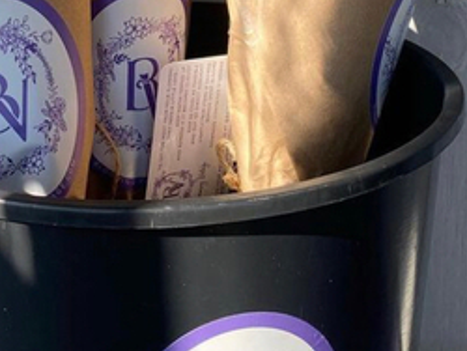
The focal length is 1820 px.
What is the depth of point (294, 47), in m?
0.868
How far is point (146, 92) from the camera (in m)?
0.957
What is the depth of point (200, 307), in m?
0.828
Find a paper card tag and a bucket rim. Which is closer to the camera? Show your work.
Paper card tag: pixel (189, 129), depth ~ 92.7 cm
Bucket rim: pixel (176, 210), depth ~ 80.5 cm
Depths: 80.5 < 92.7
Closer to the camera: bucket rim
